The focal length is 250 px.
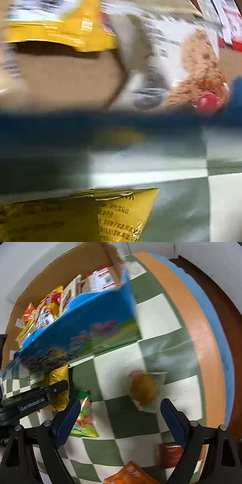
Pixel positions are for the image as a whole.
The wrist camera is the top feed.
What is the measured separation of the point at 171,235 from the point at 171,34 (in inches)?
4.85

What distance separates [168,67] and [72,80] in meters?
0.06

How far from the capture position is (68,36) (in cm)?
14.5

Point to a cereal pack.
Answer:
(182, 67)

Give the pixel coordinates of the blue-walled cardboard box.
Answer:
(26, 124)

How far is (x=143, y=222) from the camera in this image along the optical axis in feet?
0.34

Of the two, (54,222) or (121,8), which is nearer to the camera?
(54,222)

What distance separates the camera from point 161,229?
141 mm

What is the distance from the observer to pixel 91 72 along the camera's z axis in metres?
0.15

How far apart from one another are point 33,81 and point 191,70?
3.60 inches

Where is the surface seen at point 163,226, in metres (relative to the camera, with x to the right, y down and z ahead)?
(0.028, 0.062, 0.142)

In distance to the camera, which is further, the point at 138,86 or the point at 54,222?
the point at 138,86

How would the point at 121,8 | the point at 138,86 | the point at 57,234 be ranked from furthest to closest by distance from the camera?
1. the point at 121,8
2. the point at 138,86
3. the point at 57,234

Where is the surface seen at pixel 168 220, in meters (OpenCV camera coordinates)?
(0.031, 0.059, 0.143)

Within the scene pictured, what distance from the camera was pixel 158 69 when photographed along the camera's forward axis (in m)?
0.13

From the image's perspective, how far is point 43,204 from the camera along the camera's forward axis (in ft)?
0.28

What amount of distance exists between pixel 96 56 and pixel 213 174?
108 millimetres

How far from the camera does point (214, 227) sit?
15.2cm

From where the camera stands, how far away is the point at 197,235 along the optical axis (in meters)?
0.15
